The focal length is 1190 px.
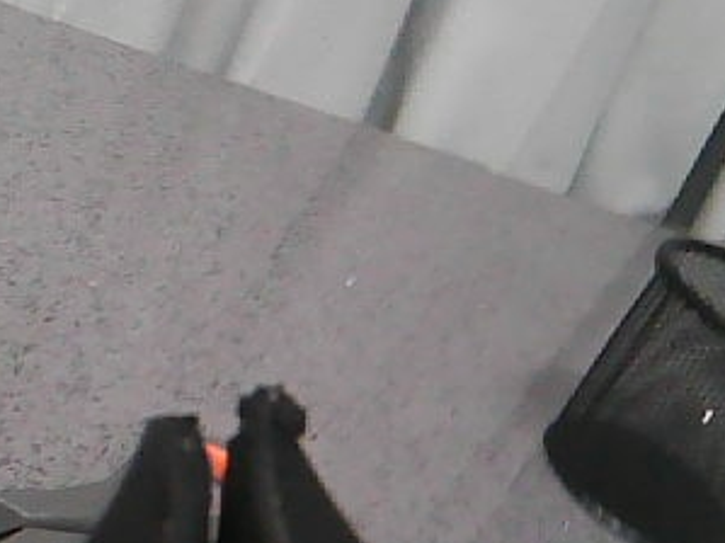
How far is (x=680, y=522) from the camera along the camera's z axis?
1.545 feet

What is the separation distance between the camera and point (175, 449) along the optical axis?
10.3cm

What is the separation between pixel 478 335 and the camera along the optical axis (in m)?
0.560

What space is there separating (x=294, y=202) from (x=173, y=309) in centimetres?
14.2

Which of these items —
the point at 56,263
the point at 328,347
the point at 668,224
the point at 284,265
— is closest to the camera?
the point at 56,263

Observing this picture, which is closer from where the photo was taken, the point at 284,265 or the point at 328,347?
the point at 328,347

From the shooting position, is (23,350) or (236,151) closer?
(23,350)

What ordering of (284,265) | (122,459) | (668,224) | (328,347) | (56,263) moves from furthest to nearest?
(668,224)
(284,265)
(328,347)
(56,263)
(122,459)

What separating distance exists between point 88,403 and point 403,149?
1.191 feet

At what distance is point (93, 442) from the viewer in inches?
14.80

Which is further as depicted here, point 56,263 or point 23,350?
point 56,263

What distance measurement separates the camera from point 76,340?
0.413 m

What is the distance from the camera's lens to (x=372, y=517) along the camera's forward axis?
41.3cm

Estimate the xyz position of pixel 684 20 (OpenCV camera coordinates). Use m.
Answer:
(0.200, -0.158, 0.767)

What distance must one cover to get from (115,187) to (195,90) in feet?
0.482

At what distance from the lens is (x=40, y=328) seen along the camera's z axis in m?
0.408

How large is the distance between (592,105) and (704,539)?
34.8 centimetres

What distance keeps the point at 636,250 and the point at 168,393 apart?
40.8 cm

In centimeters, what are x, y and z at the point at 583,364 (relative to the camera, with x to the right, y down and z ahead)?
(10.2, 4.3, 58.6)

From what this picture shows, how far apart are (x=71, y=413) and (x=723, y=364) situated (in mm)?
224

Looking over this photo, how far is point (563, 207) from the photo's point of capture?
2.477ft

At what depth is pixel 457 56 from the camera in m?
0.713

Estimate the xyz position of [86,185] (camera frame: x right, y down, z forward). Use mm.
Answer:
(-118, -36, 503)
